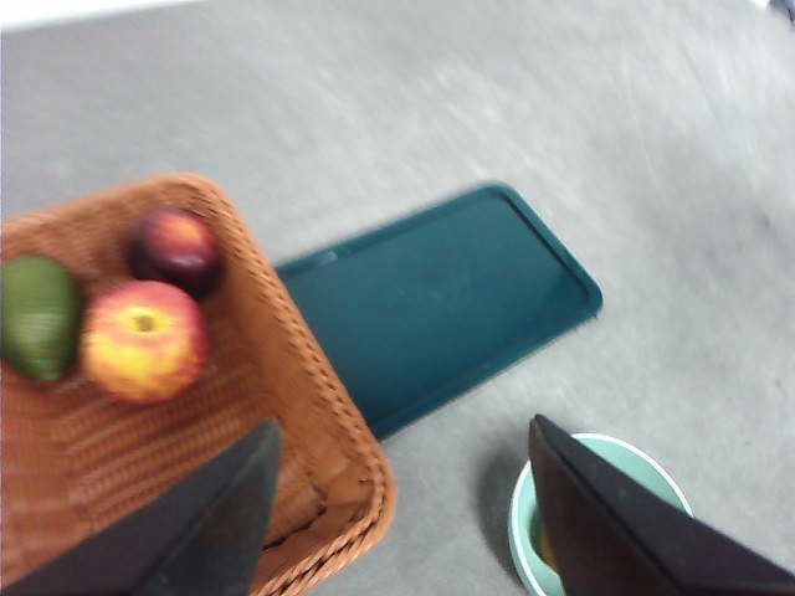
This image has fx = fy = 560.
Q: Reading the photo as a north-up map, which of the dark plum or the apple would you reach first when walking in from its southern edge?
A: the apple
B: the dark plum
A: A
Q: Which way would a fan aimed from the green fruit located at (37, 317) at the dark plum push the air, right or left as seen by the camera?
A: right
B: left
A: A
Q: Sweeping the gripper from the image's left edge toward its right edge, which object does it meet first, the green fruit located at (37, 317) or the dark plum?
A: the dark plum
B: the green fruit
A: B
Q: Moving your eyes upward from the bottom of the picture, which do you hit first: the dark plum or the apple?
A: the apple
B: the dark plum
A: A
